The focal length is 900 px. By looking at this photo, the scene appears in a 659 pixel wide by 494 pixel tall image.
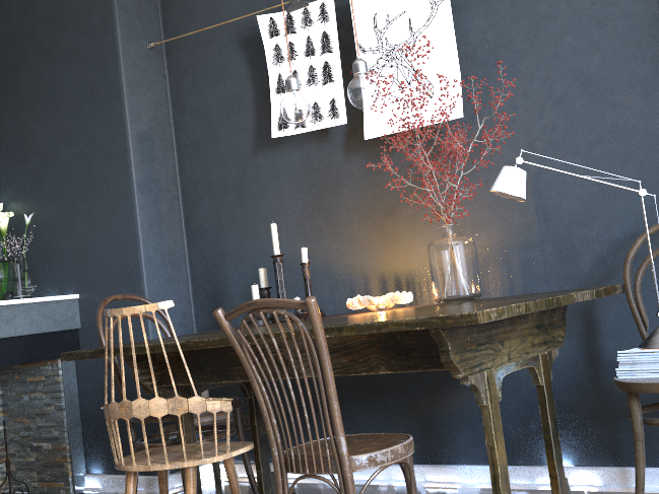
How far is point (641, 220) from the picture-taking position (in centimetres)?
318

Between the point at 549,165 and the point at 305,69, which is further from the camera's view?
the point at 305,69

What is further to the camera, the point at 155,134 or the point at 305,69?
the point at 155,134

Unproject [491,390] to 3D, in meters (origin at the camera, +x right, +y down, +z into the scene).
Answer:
(0.46, 0.40, 2.57)

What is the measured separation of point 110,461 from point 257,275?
1.18 m

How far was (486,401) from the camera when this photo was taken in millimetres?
2534

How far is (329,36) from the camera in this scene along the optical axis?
150 inches

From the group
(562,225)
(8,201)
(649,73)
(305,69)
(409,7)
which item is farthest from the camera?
(8,201)

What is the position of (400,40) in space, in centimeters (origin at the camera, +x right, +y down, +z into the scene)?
(29, -84, 361)

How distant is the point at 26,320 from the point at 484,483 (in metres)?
2.23

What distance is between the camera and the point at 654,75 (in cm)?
313

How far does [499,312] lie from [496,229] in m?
1.27

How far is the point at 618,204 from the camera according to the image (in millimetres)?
3219

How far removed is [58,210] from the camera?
180 inches

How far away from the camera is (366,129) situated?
3.70 metres

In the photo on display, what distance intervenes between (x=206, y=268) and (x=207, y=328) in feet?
0.96

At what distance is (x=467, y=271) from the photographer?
10.7ft

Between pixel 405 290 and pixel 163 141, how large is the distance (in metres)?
1.51

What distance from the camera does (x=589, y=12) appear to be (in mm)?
3258

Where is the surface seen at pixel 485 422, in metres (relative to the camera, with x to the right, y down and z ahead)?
(0.44, 0.49, 2.55)

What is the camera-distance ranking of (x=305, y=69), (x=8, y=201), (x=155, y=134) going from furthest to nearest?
(x=8, y=201), (x=155, y=134), (x=305, y=69)

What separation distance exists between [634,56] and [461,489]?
68.7 inches

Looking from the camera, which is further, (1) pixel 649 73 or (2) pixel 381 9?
(2) pixel 381 9
